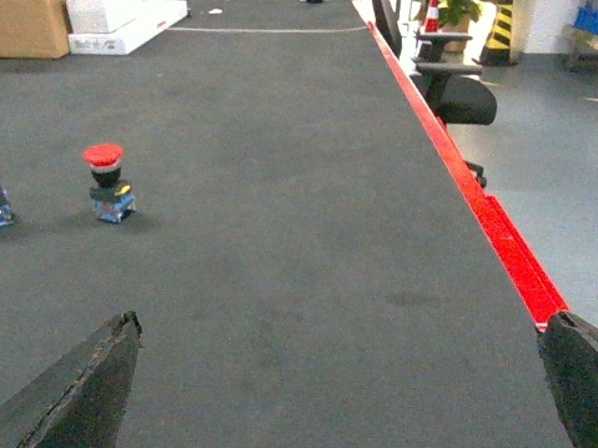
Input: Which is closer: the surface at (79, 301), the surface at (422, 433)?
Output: surface at (422, 433)
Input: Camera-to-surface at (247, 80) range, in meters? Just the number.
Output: 1.020
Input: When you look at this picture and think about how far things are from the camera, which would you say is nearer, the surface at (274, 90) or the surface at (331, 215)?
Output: surface at (331, 215)
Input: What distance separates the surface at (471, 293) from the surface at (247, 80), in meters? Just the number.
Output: 0.716
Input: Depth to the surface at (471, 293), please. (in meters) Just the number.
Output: 0.457
